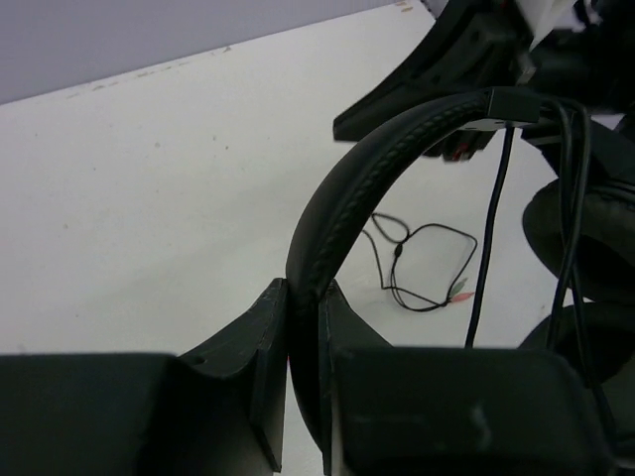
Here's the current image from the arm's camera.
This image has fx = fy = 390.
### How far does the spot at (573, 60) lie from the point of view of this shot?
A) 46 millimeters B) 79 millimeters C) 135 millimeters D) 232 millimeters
D)

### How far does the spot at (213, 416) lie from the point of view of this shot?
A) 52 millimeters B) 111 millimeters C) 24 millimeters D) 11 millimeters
A)

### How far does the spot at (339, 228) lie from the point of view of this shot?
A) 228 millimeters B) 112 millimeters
B)

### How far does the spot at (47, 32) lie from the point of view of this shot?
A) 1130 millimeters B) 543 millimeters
B)

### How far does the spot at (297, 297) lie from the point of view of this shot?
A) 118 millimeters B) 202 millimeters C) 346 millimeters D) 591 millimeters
A)

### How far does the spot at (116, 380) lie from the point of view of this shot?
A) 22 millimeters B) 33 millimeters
B)

